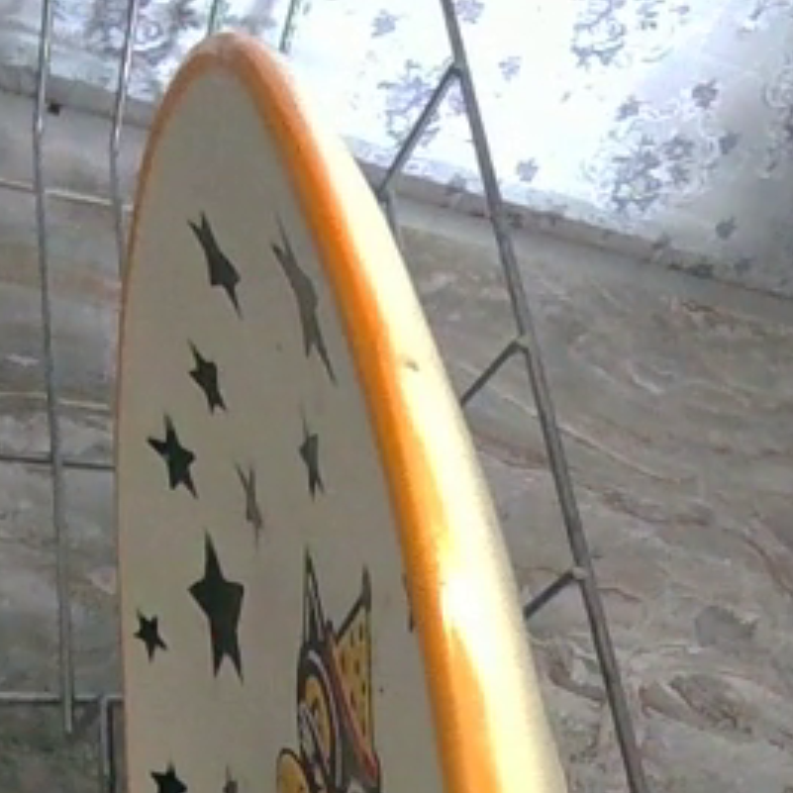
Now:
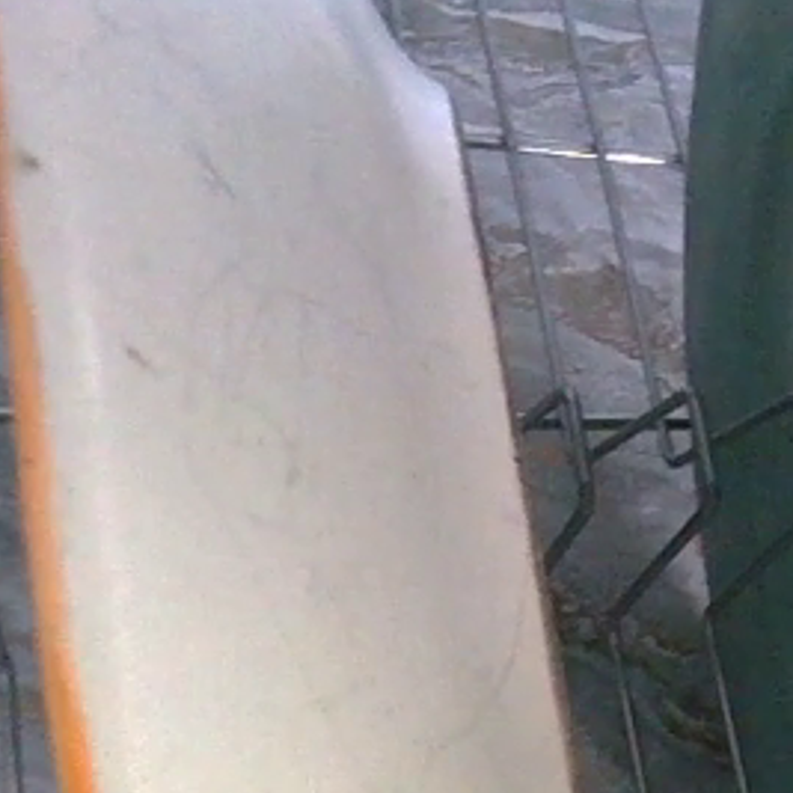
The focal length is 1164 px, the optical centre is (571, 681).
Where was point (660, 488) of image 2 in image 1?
out of view
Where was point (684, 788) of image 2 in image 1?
out of view
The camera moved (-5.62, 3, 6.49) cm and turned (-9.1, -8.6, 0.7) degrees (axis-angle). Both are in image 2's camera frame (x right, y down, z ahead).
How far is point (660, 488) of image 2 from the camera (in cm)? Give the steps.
Match in image 1: out of view, so can't triangulate
Estimated depth ≈ 31.5 cm
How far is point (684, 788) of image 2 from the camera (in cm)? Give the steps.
Match in image 1: out of view, so can't triangulate
Estimated depth ≈ 29.1 cm
